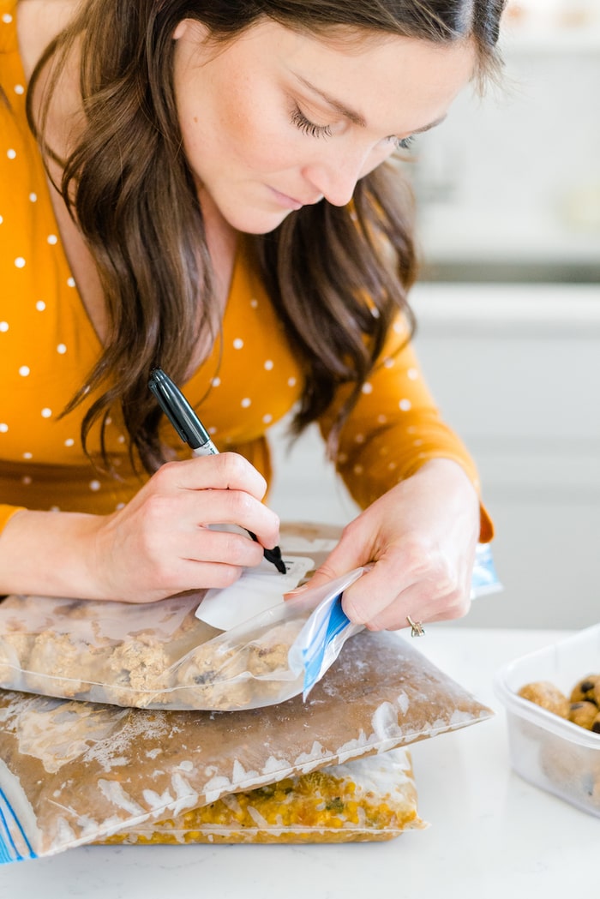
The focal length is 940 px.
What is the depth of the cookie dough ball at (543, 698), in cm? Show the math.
Opposite edges: (520, 688), (569, 711)
True span ≈ 4.2 cm
Span in the image = √((569 - 520)² + (711 - 688)²) = 54 px
Distance from the camera = focal length · true span / span in the image = 940 · 4.2 / 54 = 73.1 cm
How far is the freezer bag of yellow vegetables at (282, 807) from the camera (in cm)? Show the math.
Opposite edges: (98, 844), (412, 765)
True span ≈ 22.1 cm
Span in the image = √((412 - 98)² + (844 - 765)²) = 324 px
Distance from the camera = focal length · true span / span in the image = 940 · 22.1 / 324 = 64.1 cm
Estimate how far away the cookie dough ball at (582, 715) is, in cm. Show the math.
Opposite edges: (569, 715), (599, 715)
True span ≈ 2.3 cm
Span in the image = 599 - 569 = 30 px
Distance from the camera = focal length · true span / span in the image = 940 · 2.3 / 30 = 72.1 cm
